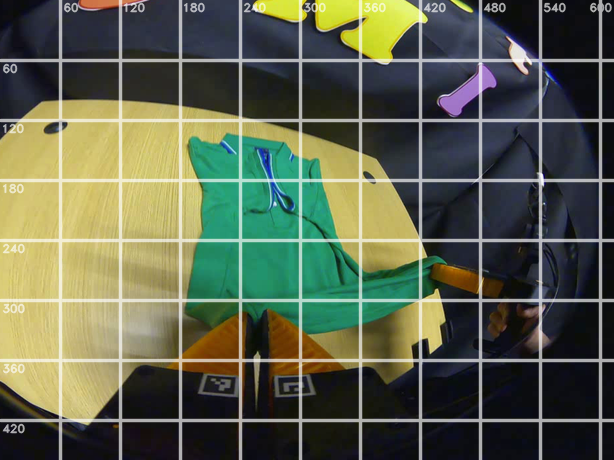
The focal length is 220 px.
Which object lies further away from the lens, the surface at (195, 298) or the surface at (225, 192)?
surface at (225, 192)

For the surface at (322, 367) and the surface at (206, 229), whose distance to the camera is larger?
surface at (206, 229)

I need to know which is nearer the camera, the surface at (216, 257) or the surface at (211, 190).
surface at (216, 257)

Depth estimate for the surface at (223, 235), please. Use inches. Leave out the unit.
10

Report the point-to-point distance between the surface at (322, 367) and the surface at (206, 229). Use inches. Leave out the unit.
9

